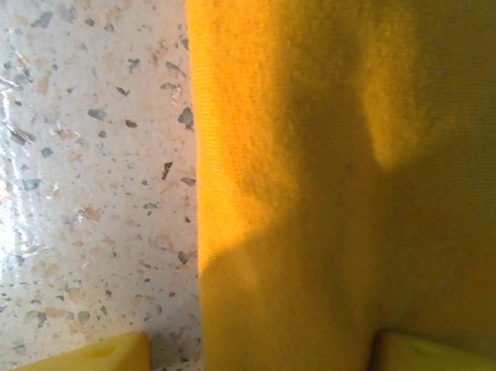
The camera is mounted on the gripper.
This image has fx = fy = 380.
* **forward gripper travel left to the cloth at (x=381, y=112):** 0.9 centimetres.
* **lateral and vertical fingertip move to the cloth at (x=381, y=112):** 2.4 centimetres to the right, 5.6 centimetres up.
